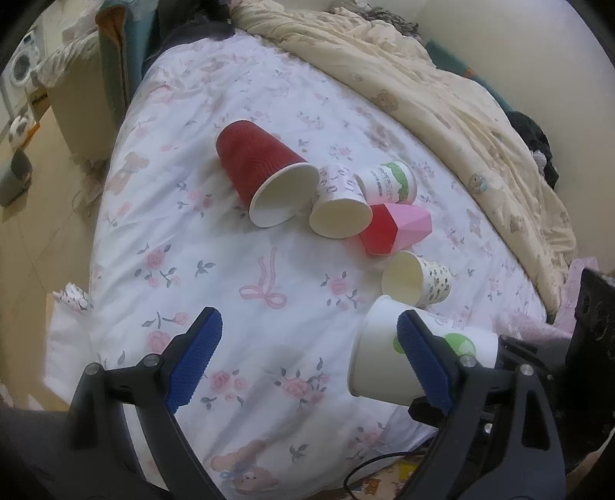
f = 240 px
**If I'm looking through this camera, how far away is the red ribbed cup at <258, 162>? (in cm) Reply in plain English.**
Around 21 cm.

**If I'm looking through this camera, how far away is the pink faceted cup at <396, 227>? (in cm) Reply in plain English.**
Around 25 cm.

**If I'm looking through this camera, how far away is the floral quilt at <231, 239>? (in cm) Reply in plain English.**
Around 24 cm.

